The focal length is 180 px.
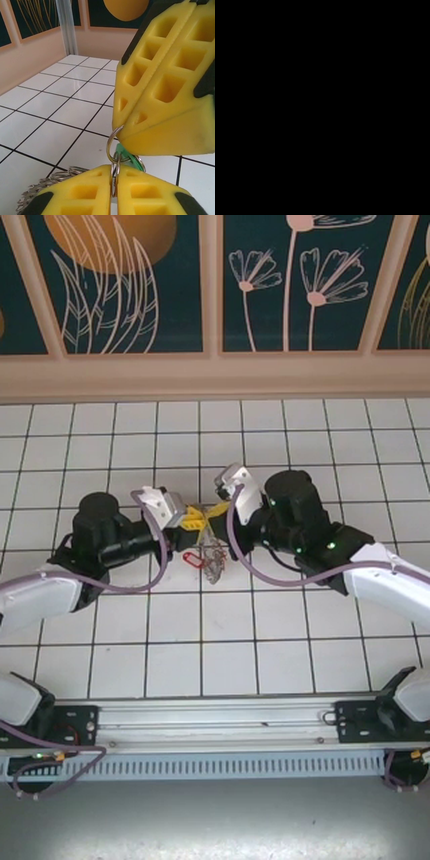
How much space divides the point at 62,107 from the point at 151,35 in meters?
0.399

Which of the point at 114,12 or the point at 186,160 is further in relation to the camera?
the point at 114,12

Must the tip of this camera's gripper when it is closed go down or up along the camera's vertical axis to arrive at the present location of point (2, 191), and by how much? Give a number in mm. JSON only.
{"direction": "down", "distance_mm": 97}

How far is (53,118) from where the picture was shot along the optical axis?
0.419m

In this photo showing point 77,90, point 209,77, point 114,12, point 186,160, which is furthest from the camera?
point 114,12

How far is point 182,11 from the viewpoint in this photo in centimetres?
7.2

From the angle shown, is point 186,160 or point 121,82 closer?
point 121,82

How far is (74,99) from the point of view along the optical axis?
18.95 inches

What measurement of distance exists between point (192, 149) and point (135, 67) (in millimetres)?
44

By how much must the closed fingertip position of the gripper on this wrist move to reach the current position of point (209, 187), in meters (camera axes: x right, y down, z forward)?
(0.152, 0.088, 0.170)

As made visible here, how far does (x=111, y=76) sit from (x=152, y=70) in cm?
52.0

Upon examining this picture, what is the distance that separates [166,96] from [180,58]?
0.051ft

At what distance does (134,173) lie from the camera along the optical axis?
79mm

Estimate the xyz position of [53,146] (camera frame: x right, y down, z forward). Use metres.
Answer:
(-0.105, 0.076, 0.350)

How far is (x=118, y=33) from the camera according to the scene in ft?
2.281

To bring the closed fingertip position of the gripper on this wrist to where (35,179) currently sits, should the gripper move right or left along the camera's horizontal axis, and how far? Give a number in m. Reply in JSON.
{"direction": "left", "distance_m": 0.123}

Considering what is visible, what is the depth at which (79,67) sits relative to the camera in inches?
25.96

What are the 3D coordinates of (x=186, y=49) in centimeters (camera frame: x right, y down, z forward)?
(3.0, -2.2, 6.5)

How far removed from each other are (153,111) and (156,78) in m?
0.014

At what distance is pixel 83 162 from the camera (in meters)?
0.316

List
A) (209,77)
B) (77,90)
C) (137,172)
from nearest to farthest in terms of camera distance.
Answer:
(209,77) < (137,172) < (77,90)

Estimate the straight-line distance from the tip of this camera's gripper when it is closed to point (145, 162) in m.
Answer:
0.232

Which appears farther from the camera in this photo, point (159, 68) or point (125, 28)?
point (125, 28)

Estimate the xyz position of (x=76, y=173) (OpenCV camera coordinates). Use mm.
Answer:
(-52, 110, 297)

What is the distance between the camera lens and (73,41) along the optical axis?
2.575ft

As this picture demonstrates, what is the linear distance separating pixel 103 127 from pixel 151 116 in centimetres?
32.3

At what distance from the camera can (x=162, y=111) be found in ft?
0.208
